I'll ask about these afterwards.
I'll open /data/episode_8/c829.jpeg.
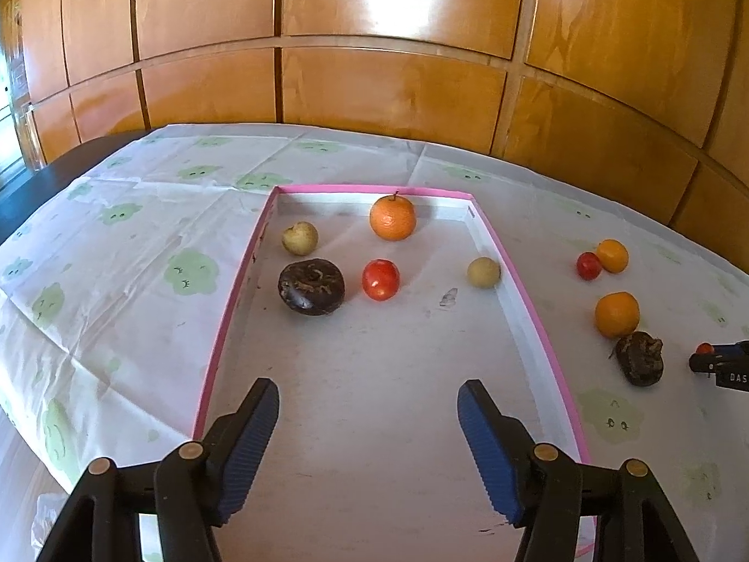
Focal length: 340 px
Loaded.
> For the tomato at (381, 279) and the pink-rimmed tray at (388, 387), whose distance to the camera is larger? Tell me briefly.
I'd go with the tomato.
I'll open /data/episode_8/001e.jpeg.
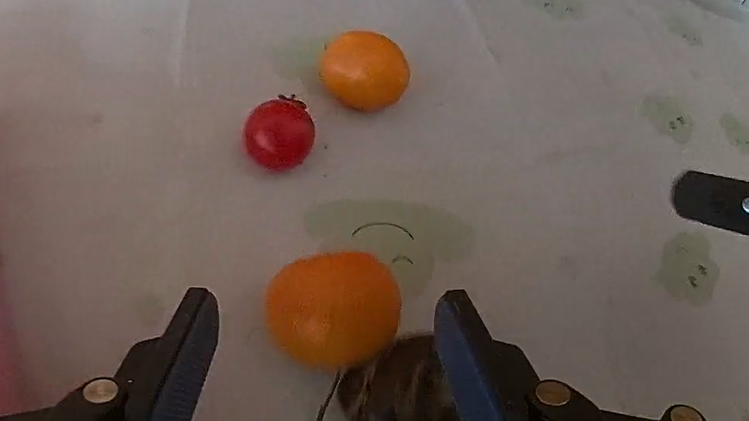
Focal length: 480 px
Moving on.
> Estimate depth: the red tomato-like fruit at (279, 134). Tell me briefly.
Looks like 179 mm.
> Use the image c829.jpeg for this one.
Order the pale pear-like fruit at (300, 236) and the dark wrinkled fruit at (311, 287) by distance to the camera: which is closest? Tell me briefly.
I'd say the dark wrinkled fruit.
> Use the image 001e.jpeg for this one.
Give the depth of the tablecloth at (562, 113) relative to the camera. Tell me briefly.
The camera is 243 mm from the tablecloth at (562, 113).
